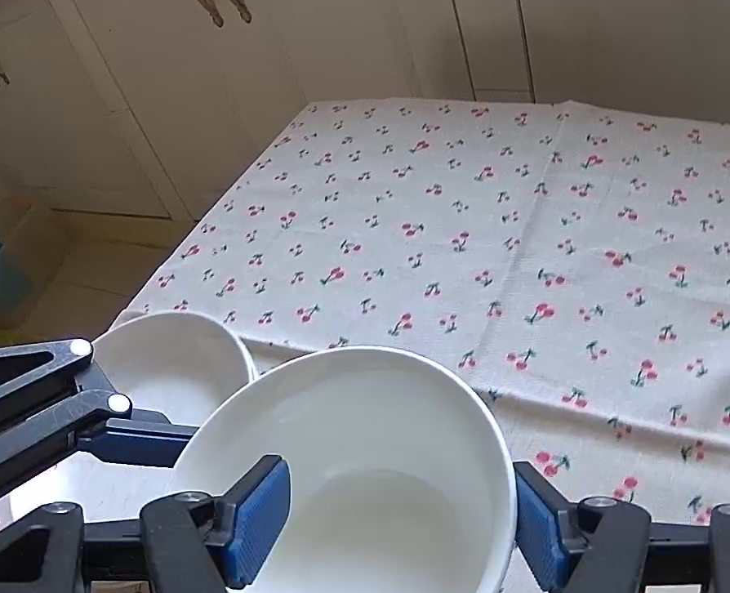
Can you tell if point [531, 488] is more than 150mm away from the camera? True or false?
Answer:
False.
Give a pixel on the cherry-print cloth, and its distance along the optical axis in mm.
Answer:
[621, 262], 360mm
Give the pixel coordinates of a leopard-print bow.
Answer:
I can't find the leopard-print bow in this picture.
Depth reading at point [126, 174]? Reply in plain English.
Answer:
Looks like 1384mm.
